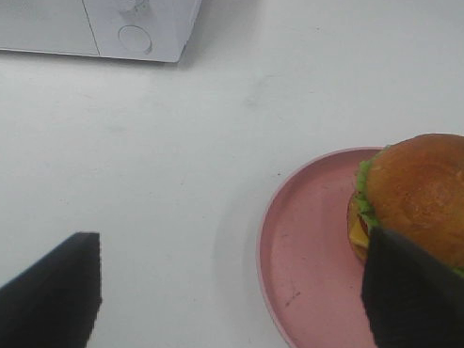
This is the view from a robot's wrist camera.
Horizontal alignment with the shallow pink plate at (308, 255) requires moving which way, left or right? I'm going with right.
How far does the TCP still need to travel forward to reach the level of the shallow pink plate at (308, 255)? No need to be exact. About 0.22 m along the axis.
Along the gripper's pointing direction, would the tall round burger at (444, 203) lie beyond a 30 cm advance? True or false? False.
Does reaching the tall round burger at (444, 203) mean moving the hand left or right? The answer is right.
